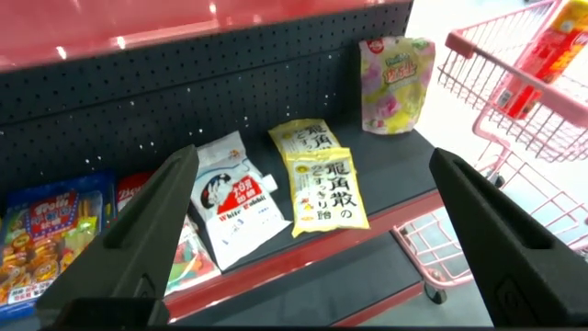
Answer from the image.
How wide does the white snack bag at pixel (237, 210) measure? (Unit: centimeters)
12.1 centimeters
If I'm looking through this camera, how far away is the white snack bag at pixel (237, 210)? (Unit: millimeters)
507 millimeters
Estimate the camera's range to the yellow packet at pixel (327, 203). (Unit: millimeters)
529 millimeters
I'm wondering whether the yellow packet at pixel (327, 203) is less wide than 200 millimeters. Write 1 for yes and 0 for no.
1
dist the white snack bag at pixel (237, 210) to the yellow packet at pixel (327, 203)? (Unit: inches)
6.1 inches
